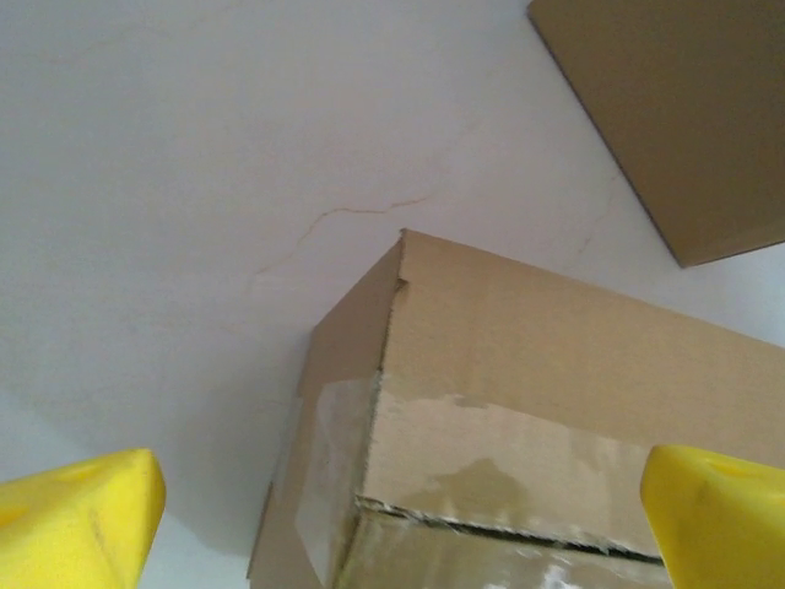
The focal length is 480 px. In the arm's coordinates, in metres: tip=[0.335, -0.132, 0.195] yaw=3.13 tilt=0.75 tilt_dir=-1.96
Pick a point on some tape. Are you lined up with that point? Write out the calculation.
Tape: at (491, 491)
Spot straight below the gripper: (384, 467)
Error right in the image ≈ 0.026 m
Error up in the image ≈ -0.007 m
Image right, in the arm's axes = (cos(yaw), sin(yaw)) = (cos(3.13), sin(3.13)) = (-1.000, 0.012)
Image up, in the arm's axes = (-sin(yaw), cos(yaw)) = (-0.012, -1.000)
Move = error right * image right + error up * image up = 0.026 * (-1.000, 0.012) + (-0.007) * (-0.012, -1.000) = (-0.026, 0.007) m
New position = tip + move = (0.335, -0.132) + (-0.026, 0.007) = (0.309, -0.125) m
Distance to move = sqrt((-0.026)^2 + 0.007^2) = 0.027 m
Lined up (within 0.02 m)? 0.027 >= 0.02, so no
